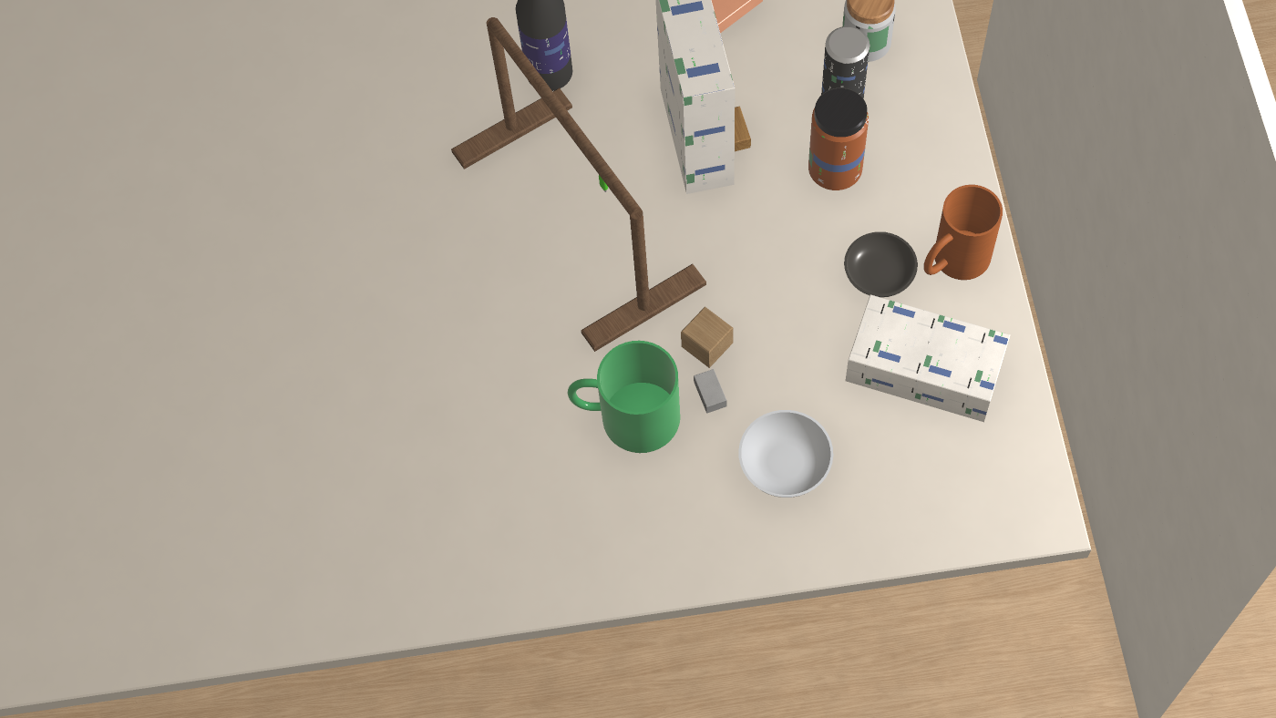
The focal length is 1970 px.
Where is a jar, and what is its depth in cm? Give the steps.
Position in the image: (838, 138)
Opposite edges: (810, 135), (864, 142)
Span in pixels = sqrt((864 - 810)^2 + (142 - 135)^2) = 54 px
True span: about 6.5 cm
Depth = focal length * true span / span in pixels = 1970 * 6.5 / 54 = 237.1 cm
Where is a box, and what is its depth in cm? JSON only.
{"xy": [696, 92], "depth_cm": 223.7}
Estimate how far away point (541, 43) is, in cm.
240.7
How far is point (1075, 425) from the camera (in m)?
3.139
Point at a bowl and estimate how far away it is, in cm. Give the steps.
Position in the image: (786, 453)
Opposite edges: (739, 453), (832, 453)
Span in pixels = 832 - 739 = 93 px
True span: about 10.6 cm
Depth = focal length * true span / span in pixels = 1970 * 10.6 / 93 = 224.5 cm
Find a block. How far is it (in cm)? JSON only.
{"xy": [710, 391], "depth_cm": 229.5}
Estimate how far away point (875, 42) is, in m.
2.459
